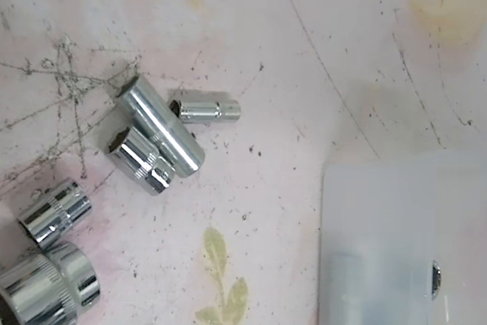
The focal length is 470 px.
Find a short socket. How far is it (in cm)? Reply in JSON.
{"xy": [135, 153], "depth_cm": 20.0}
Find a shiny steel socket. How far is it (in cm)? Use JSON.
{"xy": [47, 290], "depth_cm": 16.4}
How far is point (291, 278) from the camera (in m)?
0.272
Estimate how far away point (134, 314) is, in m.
0.217
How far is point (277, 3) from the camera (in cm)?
26.8
